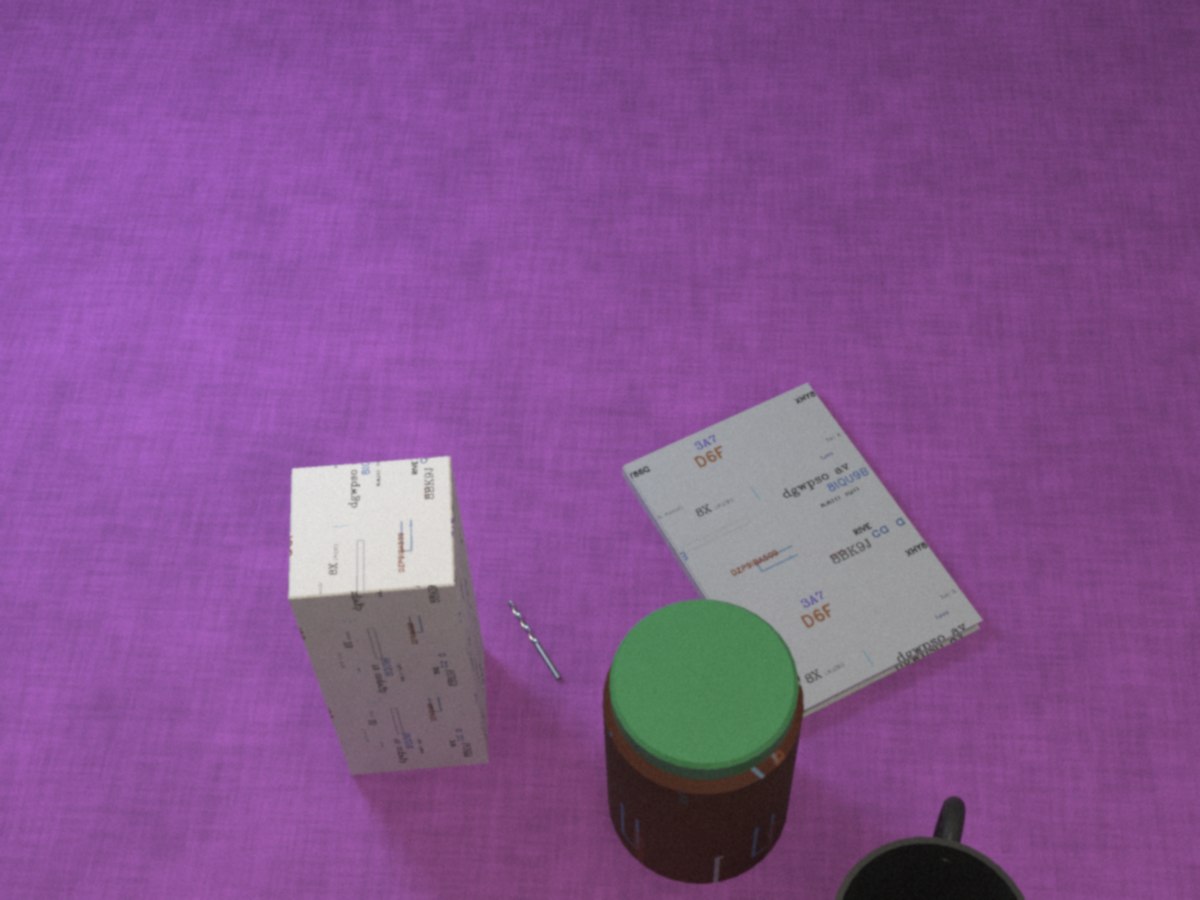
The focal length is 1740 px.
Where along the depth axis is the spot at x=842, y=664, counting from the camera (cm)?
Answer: 90.0 cm
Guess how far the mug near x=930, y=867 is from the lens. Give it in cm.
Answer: 77.5 cm
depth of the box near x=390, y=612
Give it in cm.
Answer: 74.8 cm
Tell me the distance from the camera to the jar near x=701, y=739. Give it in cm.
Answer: 74.3 cm
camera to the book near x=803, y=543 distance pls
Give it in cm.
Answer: 94.2 cm
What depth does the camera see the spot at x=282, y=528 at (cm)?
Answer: 96.8 cm
